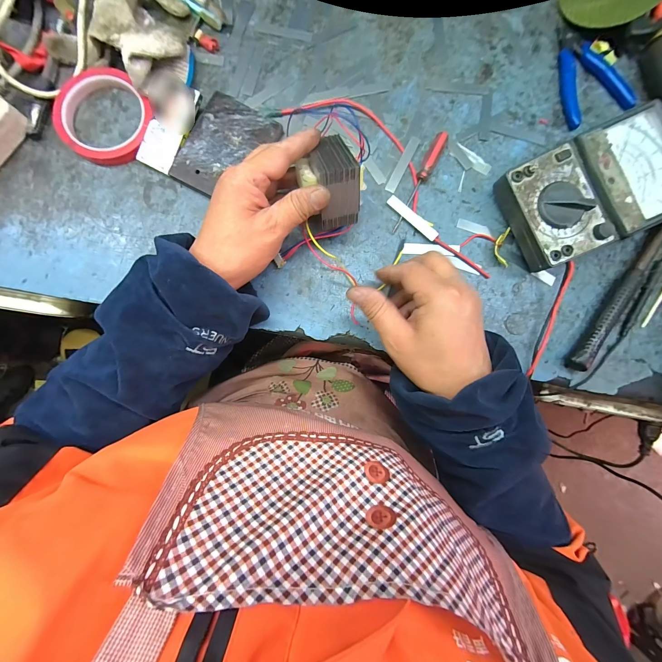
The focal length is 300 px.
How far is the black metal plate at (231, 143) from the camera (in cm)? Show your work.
Edges: (252, 108), (202, 195)
Physical span across the line of sight ≈ 10.6 cm
Apparent span = √((252 - 202)² + (195 - 108)²) = 100 px
Depth = focal length × physical span / apparent span = 300 × 10.6 / 100 = 31.8 cm
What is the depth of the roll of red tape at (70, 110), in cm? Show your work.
Edges: (52, 116), (153, 116)
Physical span across the line of sight ≈ 10.6 cm
Apparent span = 153 - 52 = 101 px
Depth = focal length × physical span / apparent span = 300 × 10.6 / 101 = 31.5 cm
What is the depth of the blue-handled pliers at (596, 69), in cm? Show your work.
Edges: (570, 30), (570, 131)
Physical span across the line of sight ≈ 11.6 cm
Apparent span = 131 - 30 = 101 px
Depth = focal length × physical span / apparent span = 300 × 11.6 / 101 = 34.5 cm
